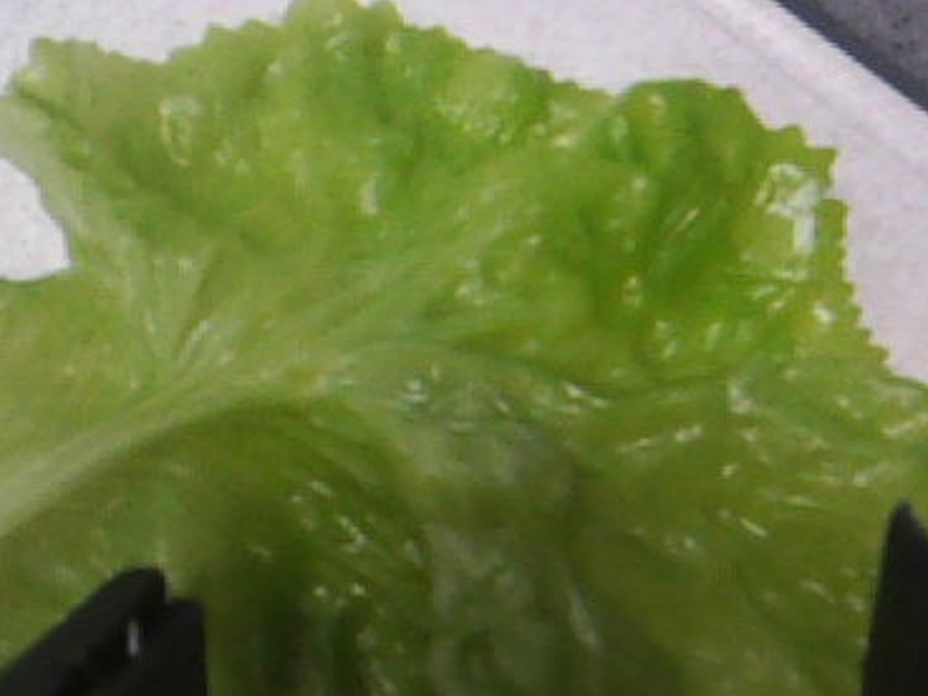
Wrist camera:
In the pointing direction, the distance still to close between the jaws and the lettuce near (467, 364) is 3.7 centimetres.
